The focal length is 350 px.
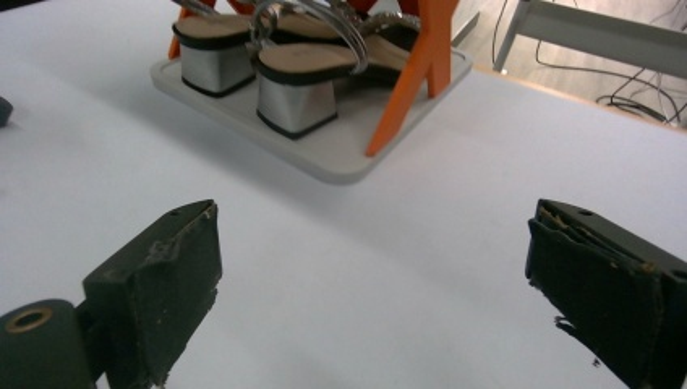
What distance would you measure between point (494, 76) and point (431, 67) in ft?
0.482

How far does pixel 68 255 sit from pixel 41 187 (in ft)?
0.228

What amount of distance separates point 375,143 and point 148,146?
0.176 meters

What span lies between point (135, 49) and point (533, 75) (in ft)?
6.198

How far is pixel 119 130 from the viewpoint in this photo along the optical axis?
0.283 meters

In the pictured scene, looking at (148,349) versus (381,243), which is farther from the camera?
(381,243)

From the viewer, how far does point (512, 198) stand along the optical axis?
10.16 inches

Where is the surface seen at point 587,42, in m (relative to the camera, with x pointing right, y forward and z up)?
(0.973, 1.382, 0.603)

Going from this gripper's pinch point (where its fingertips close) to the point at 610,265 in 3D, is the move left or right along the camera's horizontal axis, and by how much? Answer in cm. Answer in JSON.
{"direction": "right", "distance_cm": 4.4}

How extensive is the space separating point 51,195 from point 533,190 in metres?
0.342

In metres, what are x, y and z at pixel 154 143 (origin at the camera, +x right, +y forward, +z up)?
(-0.147, 0.275, 0.041)

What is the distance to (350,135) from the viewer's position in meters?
0.279

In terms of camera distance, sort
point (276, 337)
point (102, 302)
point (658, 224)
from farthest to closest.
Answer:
point (658, 224), point (276, 337), point (102, 302)

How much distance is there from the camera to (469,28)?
2062mm

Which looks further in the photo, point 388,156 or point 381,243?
point 388,156

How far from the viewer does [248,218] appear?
231 mm

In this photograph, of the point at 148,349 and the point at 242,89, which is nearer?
the point at 148,349

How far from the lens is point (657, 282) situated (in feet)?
0.199

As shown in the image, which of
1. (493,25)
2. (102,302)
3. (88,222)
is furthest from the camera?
(493,25)

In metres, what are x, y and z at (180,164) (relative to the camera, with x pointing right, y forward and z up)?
(-0.120, 0.260, 0.023)

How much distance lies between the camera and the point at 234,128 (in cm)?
28.8

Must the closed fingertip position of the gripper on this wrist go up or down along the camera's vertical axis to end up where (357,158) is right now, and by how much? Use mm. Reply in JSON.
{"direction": "up", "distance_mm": 36}

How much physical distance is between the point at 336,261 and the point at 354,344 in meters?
0.050

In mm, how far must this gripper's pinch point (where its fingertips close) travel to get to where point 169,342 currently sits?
65

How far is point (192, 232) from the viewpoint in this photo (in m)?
0.078

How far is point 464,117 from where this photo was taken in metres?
0.323

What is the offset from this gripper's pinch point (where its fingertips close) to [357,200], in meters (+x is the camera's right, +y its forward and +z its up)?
(0.002, 0.134, 0.005)
